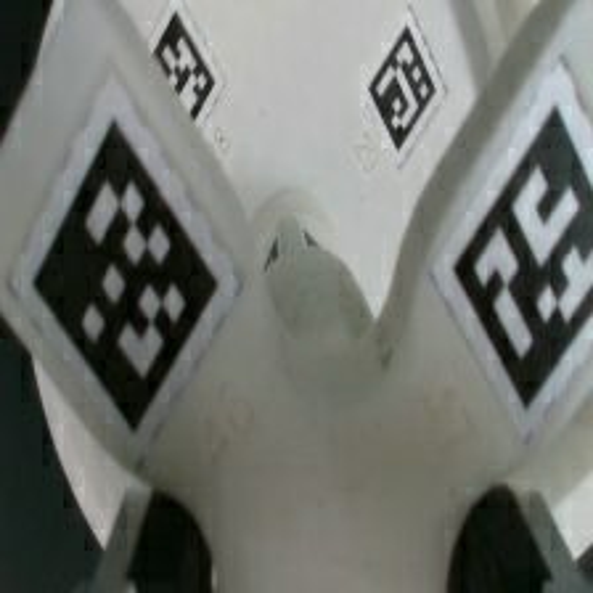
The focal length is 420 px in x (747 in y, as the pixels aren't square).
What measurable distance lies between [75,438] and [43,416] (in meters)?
0.02

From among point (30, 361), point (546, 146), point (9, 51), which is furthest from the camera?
point (30, 361)

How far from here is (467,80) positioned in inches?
6.68

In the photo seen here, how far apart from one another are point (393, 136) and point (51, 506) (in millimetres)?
177

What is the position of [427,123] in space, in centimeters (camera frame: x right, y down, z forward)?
(5.2, -3.9, 17.2)

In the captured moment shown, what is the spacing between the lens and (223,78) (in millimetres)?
163

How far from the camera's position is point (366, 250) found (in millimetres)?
179

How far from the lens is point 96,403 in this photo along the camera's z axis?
6.5 centimetres

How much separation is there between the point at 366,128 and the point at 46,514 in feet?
0.56

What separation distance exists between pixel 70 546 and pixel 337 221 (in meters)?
0.15

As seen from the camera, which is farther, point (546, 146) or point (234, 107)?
point (234, 107)

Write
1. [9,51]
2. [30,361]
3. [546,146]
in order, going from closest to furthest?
[546,146]
[9,51]
[30,361]

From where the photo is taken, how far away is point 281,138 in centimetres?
16.9

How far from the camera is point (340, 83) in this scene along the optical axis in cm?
16.6

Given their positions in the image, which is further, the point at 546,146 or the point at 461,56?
the point at 461,56

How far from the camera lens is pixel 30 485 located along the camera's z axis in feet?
0.61

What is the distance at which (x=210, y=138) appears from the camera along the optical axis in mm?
166

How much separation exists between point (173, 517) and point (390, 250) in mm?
128

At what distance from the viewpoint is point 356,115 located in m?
0.17

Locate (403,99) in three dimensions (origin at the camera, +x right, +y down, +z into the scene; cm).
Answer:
(4.2, -4.4, 17.0)

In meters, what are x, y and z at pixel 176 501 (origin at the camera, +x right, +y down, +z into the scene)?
(-0.022, 0.021, 0.073)
